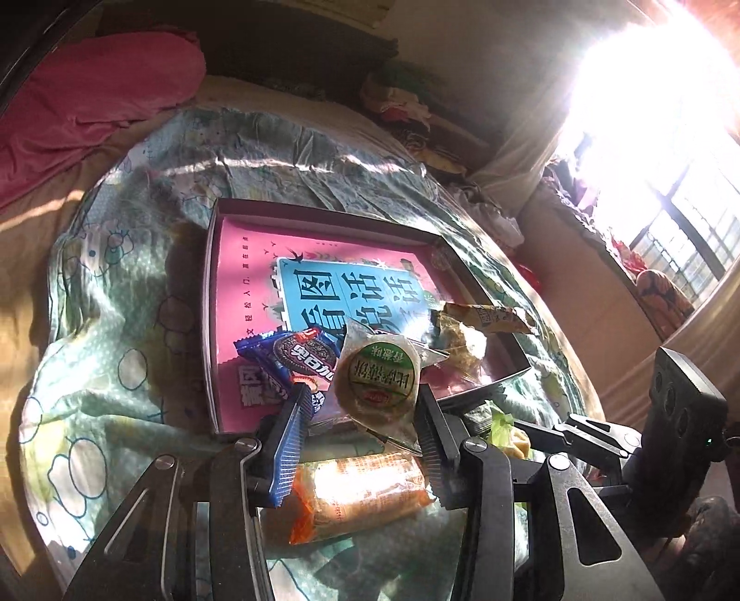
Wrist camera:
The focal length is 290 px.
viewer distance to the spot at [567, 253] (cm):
137.5
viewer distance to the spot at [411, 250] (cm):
37.9
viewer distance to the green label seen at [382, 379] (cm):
10.8
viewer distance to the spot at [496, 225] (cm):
133.6
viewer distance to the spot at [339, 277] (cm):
28.3
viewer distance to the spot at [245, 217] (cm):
26.6
